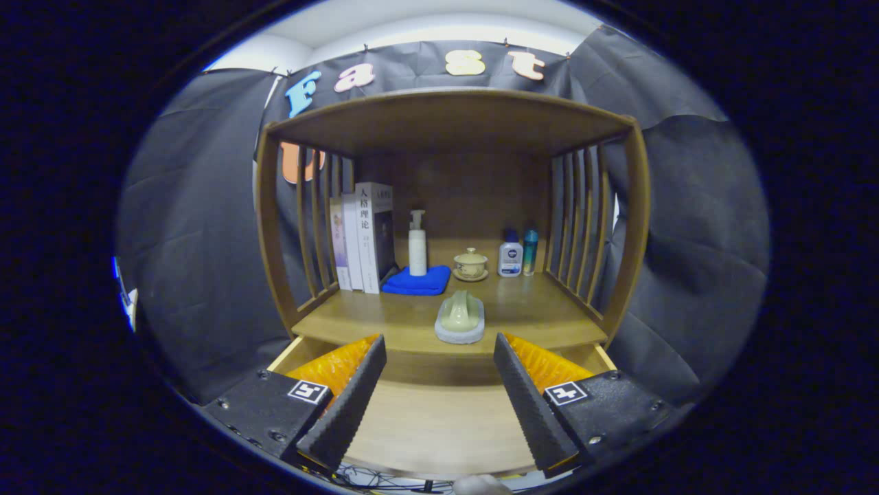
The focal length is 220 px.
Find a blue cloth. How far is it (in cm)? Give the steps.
Pixel: (404, 284)
Edges: (387, 280), (448, 280)
Span in the image = 448 - 387 = 61 px
Actual span ~ 14.2 cm
Distance = focal length * actual span / span in the image = 220 * 14.2 / 61 = 51.2 cm
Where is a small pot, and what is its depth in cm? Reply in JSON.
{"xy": [468, 262], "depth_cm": 52.8}
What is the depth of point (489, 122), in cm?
30.7
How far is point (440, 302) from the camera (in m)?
0.448
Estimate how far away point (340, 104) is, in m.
0.211
